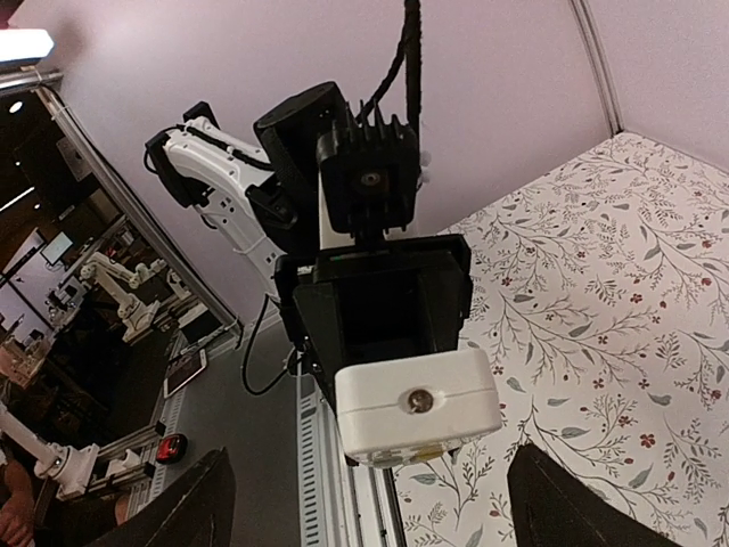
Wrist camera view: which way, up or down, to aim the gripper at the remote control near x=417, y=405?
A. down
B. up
B
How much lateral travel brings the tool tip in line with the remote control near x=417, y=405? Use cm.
right by 1.0 centimetres
